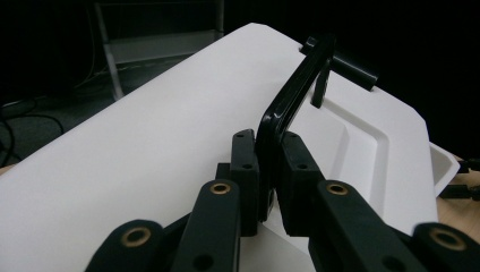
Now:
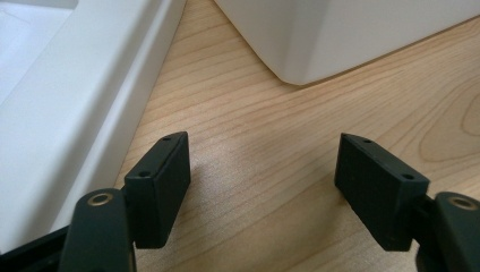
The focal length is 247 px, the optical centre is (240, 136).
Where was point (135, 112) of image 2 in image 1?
out of view
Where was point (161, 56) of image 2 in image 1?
out of view
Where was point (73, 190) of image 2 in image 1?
out of view
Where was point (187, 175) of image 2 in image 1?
on the gripper
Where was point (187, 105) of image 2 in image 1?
out of view
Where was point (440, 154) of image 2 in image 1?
out of view
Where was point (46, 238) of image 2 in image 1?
on the gripper
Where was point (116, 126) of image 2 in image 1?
out of view
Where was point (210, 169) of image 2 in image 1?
out of view
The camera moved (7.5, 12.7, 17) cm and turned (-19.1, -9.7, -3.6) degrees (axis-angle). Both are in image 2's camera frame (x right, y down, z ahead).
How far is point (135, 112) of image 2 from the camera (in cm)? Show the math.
In image 1: out of view, so can't triangulate
Depth ≈ 11.6 cm
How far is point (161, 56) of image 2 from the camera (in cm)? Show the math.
In image 1: out of view, so can't triangulate
Depth ≈ 13.7 cm
